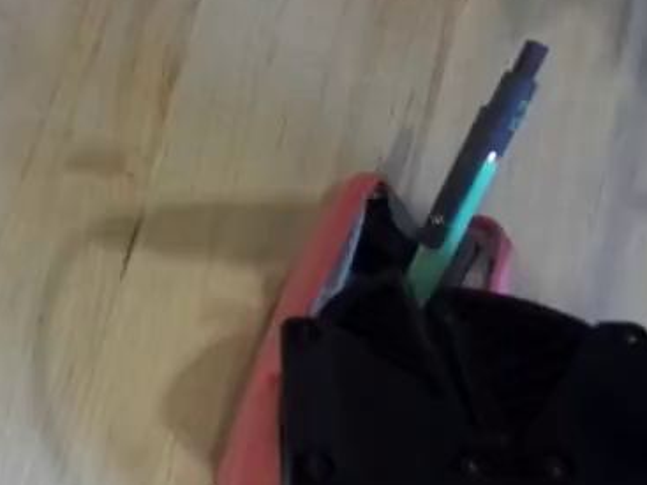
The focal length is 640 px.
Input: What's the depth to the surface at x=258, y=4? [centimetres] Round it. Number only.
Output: 35
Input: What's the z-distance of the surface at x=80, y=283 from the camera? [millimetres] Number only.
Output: 321
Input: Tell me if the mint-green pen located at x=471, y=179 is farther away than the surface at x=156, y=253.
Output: nope
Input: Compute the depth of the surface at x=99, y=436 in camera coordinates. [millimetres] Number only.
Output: 310
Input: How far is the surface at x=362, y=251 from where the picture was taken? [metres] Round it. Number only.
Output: 0.28
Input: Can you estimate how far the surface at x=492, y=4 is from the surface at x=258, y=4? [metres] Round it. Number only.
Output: 0.13
